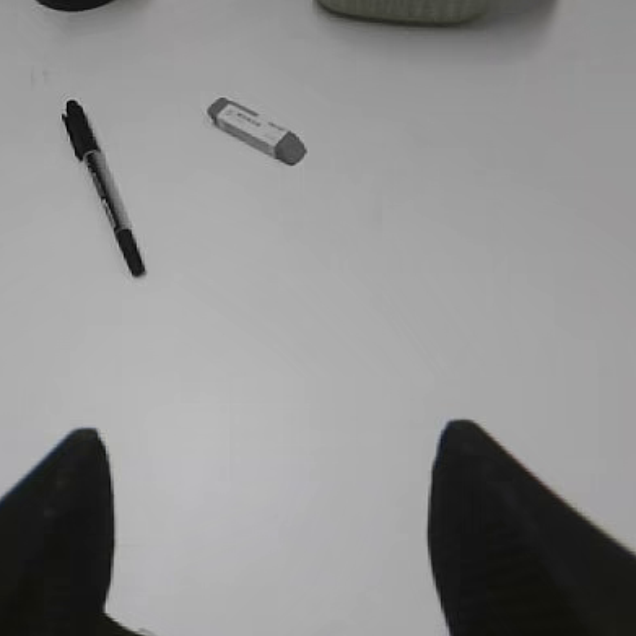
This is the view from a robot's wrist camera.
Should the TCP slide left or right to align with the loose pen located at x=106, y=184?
Left.
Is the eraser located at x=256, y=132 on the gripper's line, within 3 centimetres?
Yes.
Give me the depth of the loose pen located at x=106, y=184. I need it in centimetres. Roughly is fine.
Around 45 centimetres.
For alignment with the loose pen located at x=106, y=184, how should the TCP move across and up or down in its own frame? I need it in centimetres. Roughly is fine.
Left: 9 centimetres; down: 4 centimetres.
